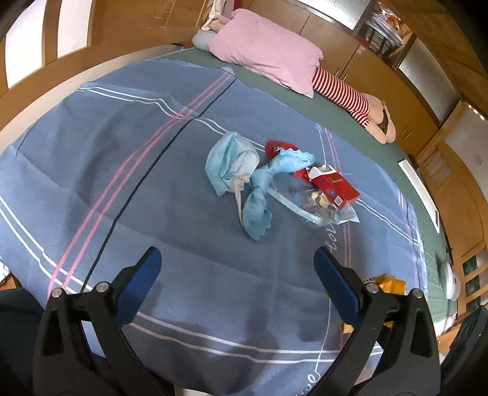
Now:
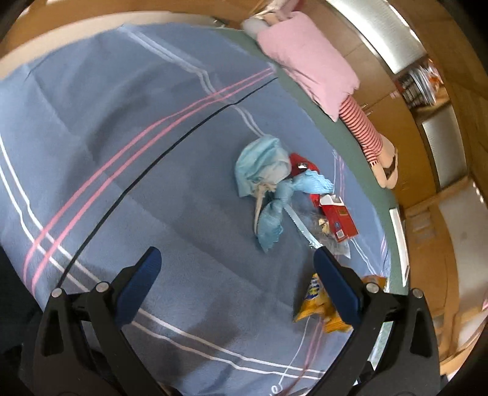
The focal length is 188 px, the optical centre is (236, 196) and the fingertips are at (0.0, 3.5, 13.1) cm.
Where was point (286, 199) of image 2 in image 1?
[264, 184]
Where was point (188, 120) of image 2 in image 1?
[157, 145]
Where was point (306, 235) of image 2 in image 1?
[299, 213]
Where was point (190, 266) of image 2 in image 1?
[183, 269]
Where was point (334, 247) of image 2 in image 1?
[338, 215]
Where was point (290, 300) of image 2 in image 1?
[300, 281]
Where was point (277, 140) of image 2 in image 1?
[235, 134]
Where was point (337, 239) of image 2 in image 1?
[338, 207]
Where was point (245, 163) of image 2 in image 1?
[214, 165]
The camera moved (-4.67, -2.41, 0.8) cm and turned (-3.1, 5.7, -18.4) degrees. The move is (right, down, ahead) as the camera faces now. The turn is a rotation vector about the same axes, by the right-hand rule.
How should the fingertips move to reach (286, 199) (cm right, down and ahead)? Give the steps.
Same point in image 1: (264, 184)
Lens distortion: small
Without the rotation = (264, 184) rotated by (3.1, -5.7, 18.4) degrees = (249, 181)
Parallax in x = 249 - 286 = -37 px
Pixels from centre = 249 - 236 = 13 px
Depth = (focal length * move right - pixels from centre * move ahead) / parallax = (188 * (-4.67) - 13 * 0.8) / (-37) = (-877.96 - 10.4) / (-37) = -888.36 / (-37) = 24.0 cm
Right of the camera ≈ 6.6 cm
Down from the camera ≈ 0.4 cm
Offset = (right, down, depth) - fingertips = (6.6, 0.4, 24.0) - (0.0, 3.5, 13.1) = (6.6, -3.1, 10.9) cm
Would the fingertips close on that exact spot? no
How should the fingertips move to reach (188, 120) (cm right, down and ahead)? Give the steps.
Same point in image 1: (157, 145)
Lens distortion: too large to triangulate
Depth by eye ≈ 22.6 cm
Right of the camera ≈ -6.2 cm
Down from the camera ≈ -9.9 cm
Offset = (right, down, depth) - fingertips = (-6.2, -9.9, 22.6) - (0.0, 3.5, 13.1) = (-6.2, -13.4, 9.5) cm
Would the fingertips close on that exact spot? no
